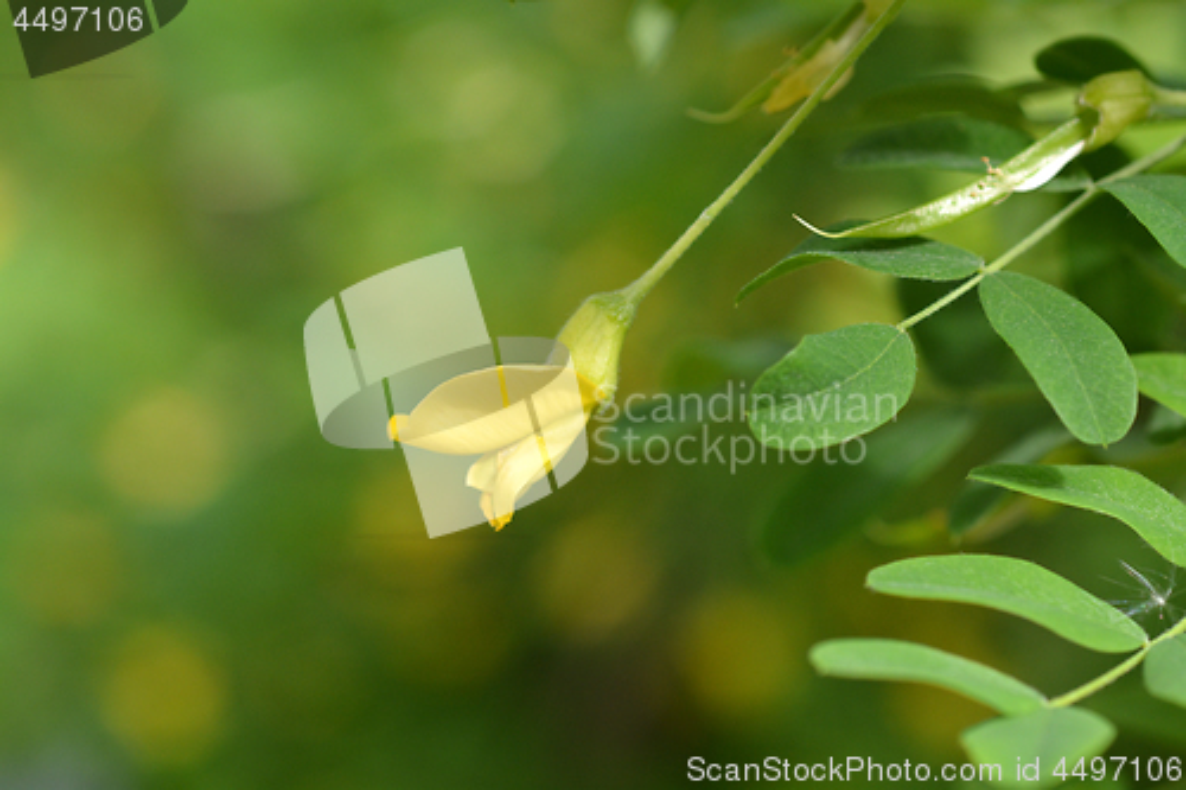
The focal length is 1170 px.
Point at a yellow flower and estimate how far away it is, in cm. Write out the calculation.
Pixel: (523, 409)
Opposite edges: (447, 454), (632, 316)
Size in pixels = √((632 − 447)² + (454 − 316)²) = 231 px
Physical size ≈ 2.0 cm
Distance = focal length × physical size / size in pixels = 1170 × 2.0 / 231 = 10.1 cm
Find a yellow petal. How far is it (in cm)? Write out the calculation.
Pixel: (492, 409)
Opposite edges: (392, 435), (591, 385)
Size in pixels = √((591 − 392)² + (435 − 385)²) = 205 px
Physical size ≈ 1.8 cm
Distance = focal length × physical size / size in pixels = 1170 × 1.8 / 205 = 10.3 cm
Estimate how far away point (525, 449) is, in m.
0.104
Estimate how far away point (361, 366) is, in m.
0.115
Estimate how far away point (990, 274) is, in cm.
10.9
